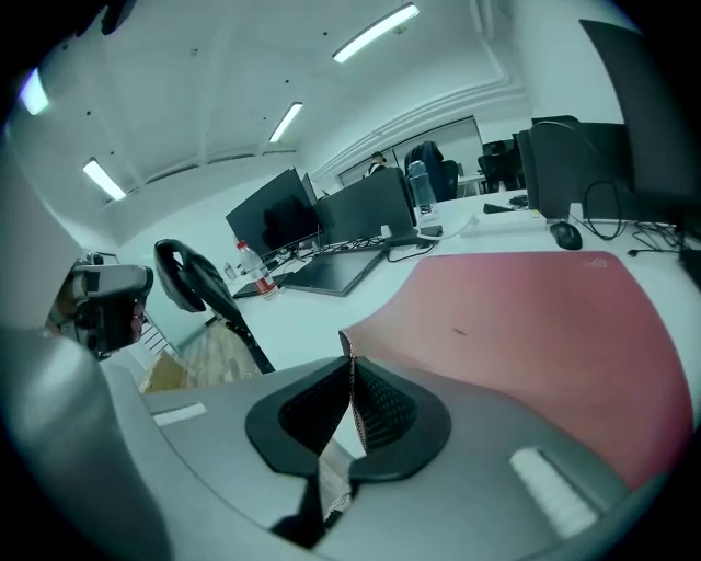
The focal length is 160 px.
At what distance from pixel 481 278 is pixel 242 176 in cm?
484.2

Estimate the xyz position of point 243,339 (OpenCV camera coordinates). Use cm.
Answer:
(-54.0, 31.2, 69.9)

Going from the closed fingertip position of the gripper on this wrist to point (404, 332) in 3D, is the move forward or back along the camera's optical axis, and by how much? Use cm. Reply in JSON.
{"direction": "forward", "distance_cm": 12.1}

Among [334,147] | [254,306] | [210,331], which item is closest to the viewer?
[254,306]

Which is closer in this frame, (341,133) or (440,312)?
(440,312)

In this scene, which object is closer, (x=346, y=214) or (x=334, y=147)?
(x=346, y=214)

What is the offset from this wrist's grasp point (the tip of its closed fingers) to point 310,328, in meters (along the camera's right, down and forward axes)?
(-0.081, 0.055, 0.221)

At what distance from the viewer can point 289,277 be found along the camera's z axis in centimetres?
61.9

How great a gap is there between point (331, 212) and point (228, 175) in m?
4.18

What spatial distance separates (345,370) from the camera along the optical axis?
91 millimetres

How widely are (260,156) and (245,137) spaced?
0.87 metres

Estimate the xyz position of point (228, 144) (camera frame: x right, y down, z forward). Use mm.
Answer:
(-2745, -2920, 2510)

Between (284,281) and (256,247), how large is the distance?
0.53 meters

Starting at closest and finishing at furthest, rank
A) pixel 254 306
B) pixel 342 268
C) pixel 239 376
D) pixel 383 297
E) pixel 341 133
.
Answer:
1. pixel 383 297
2. pixel 342 268
3. pixel 254 306
4. pixel 239 376
5. pixel 341 133

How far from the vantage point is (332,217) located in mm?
781

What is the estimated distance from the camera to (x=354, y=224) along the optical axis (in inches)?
28.41

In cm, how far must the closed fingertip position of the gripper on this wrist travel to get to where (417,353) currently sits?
13.0

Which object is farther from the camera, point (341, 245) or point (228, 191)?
point (228, 191)

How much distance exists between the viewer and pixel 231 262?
3083mm

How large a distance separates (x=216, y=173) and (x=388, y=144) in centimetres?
395.0

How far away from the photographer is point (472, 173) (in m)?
2.34

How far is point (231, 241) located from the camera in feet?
10.17

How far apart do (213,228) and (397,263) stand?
4046mm

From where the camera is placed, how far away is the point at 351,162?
141.71 inches

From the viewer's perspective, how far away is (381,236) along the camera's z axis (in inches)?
26.13

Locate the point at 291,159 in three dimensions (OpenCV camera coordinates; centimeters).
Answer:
(-180.6, -346.9, 411.8)

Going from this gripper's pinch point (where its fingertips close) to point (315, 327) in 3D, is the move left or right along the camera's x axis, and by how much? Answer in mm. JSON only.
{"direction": "left", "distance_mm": 68}
